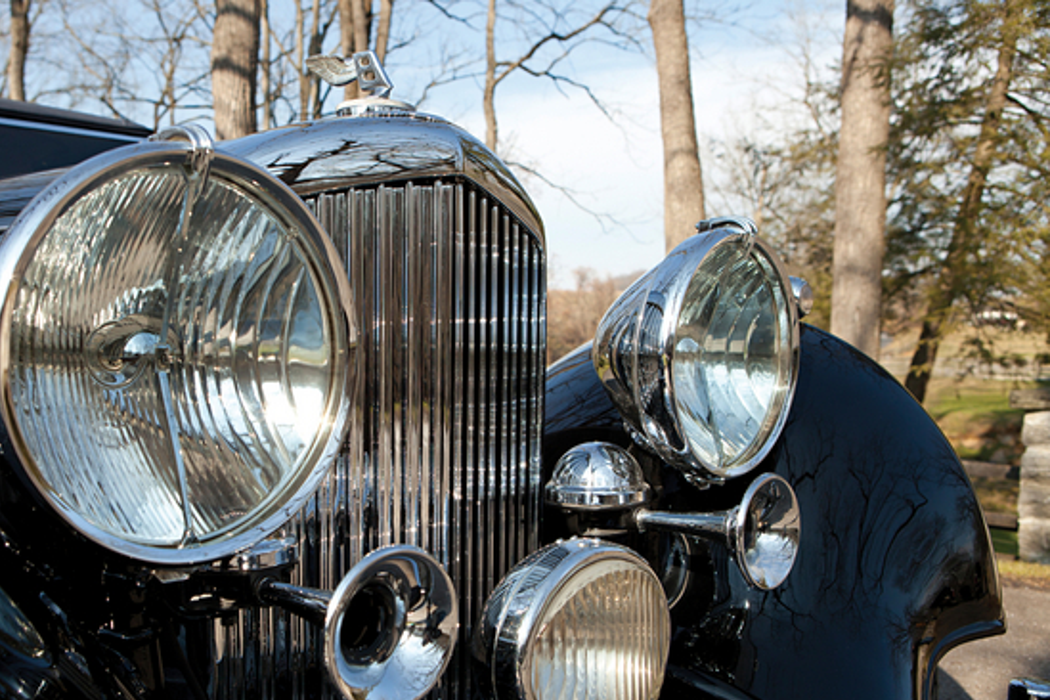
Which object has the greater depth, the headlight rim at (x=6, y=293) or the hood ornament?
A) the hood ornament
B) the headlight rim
A
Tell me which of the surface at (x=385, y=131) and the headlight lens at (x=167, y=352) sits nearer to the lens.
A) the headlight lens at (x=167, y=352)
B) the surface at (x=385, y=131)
A
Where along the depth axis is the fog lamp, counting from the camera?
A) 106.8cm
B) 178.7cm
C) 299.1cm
A
